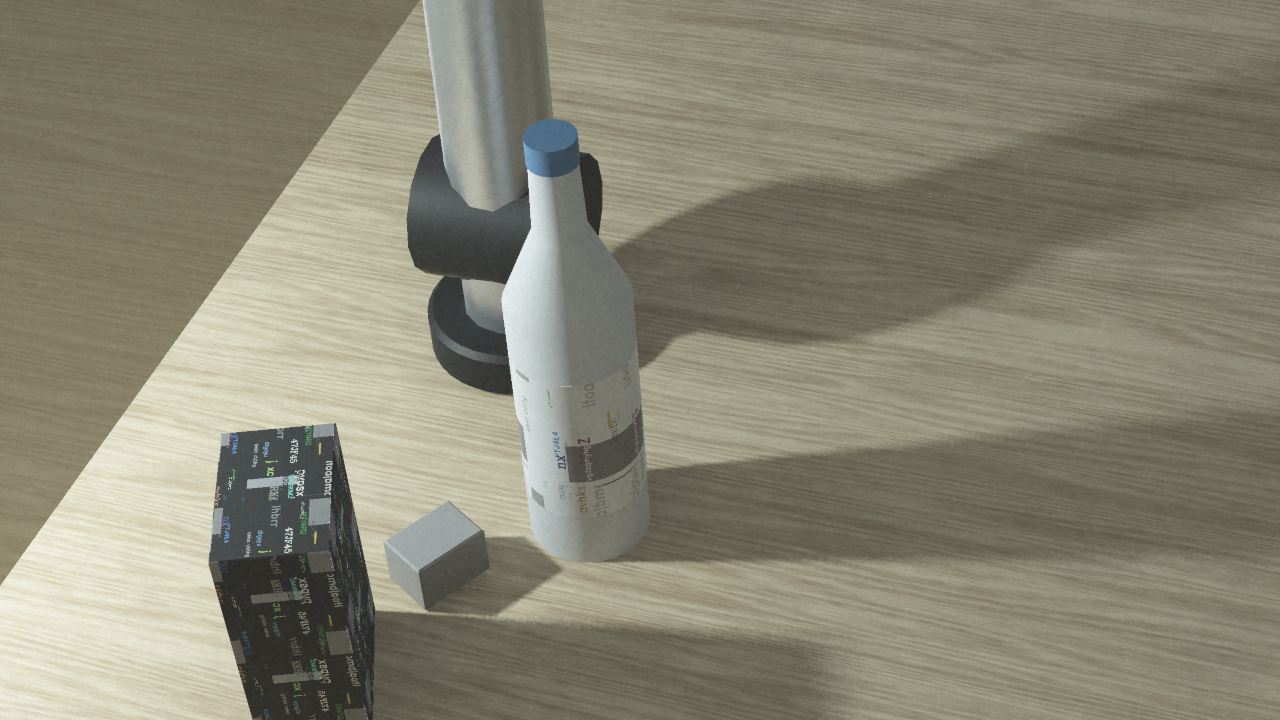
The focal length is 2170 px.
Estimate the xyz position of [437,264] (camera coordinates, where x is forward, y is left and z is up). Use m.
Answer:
(1.424, 0.133, 0.063)

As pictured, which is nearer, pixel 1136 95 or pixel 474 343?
pixel 474 343

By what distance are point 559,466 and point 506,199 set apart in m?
0.19

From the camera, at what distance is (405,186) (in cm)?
164.4

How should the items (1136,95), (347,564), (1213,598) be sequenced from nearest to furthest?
(347,564) → (1213,598) → (1136,95)

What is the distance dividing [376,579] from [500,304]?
20.9 cm

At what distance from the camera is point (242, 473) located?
3.927ft

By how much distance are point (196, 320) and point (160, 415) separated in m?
0.10

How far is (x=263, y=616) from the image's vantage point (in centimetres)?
118.0

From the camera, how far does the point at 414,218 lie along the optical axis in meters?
1.41

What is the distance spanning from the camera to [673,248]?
1571 millimetres

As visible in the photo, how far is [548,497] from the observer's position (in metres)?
1.32

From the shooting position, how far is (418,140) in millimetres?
1686

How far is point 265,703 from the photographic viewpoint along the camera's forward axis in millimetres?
1230

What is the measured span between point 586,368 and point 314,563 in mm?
196

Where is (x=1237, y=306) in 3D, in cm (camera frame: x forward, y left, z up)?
(149.1, -41.0, 3.7)

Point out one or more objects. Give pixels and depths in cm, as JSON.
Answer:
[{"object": "box", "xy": [293, 575], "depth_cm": 116.0}]

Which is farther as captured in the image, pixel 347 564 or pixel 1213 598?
pixel 1213 598
